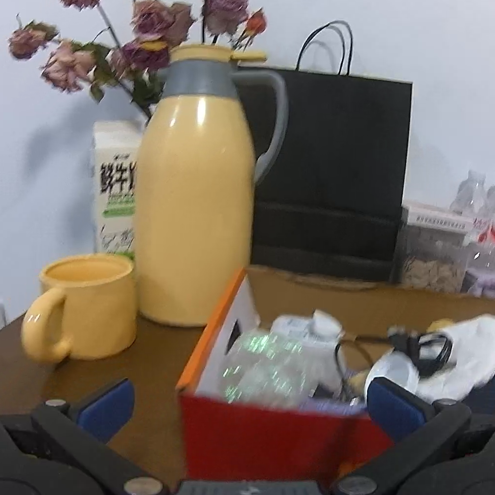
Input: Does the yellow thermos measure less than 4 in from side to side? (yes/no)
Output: No.
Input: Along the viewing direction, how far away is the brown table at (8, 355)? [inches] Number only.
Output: 11.8
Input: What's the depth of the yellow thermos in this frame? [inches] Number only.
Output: 14.1
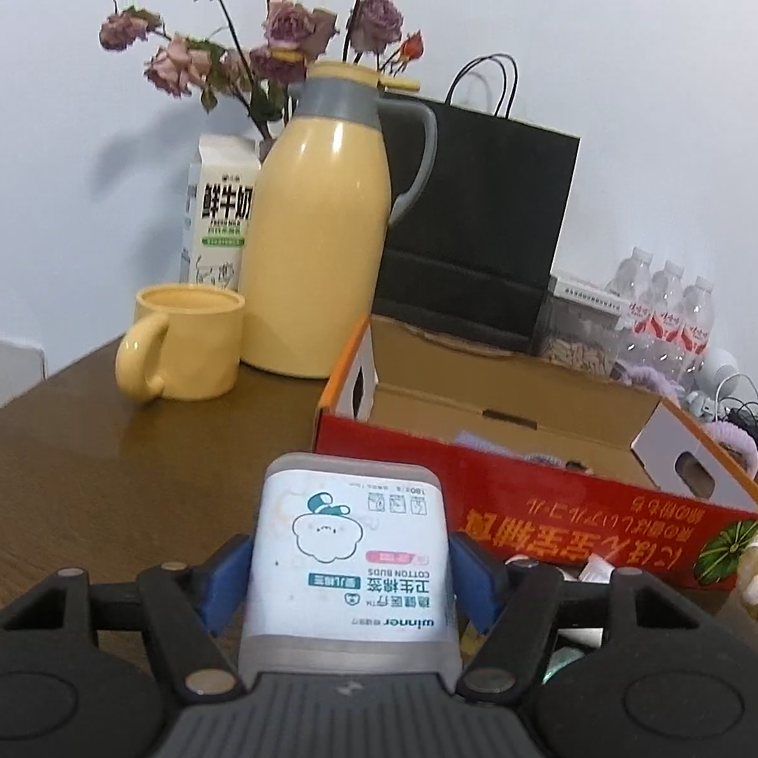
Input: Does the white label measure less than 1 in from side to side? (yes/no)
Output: No.
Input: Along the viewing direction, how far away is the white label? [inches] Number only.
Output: 4.8
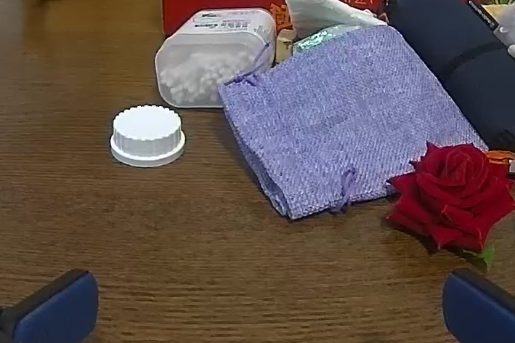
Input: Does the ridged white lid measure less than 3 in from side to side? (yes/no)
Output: Yes.
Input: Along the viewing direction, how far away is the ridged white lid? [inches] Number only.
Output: 10.8
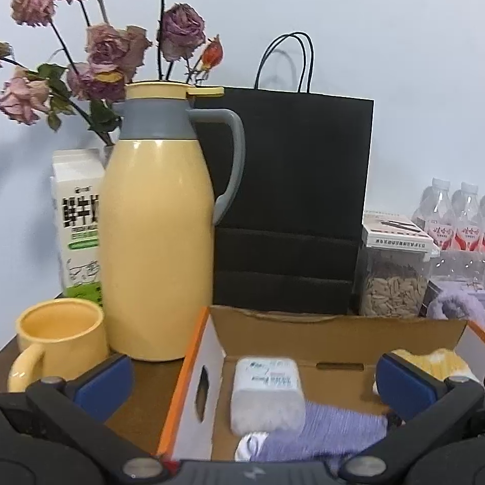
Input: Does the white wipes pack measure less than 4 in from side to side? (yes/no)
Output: Yes.
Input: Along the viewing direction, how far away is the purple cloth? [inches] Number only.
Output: 12.6
